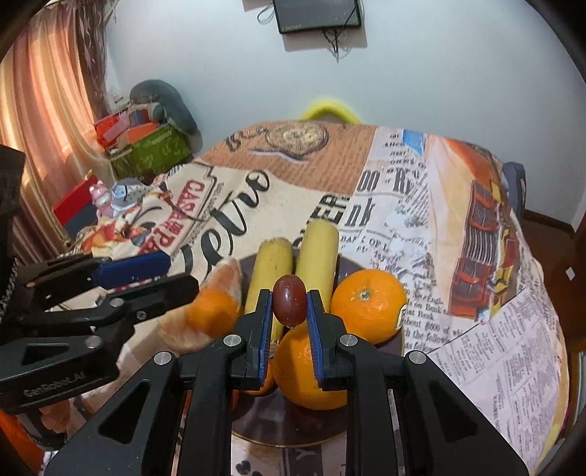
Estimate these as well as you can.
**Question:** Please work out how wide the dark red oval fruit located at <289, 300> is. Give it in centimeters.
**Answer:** 1.7 cm.

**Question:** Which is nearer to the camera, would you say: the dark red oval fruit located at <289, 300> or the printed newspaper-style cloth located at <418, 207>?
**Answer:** The dark red oval fruit.

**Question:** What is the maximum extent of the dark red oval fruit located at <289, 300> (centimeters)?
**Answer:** 2.7 cm.

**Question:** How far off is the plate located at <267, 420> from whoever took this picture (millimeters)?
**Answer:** 132 mm.

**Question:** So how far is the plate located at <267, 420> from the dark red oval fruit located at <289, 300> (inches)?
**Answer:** 4.3 in.

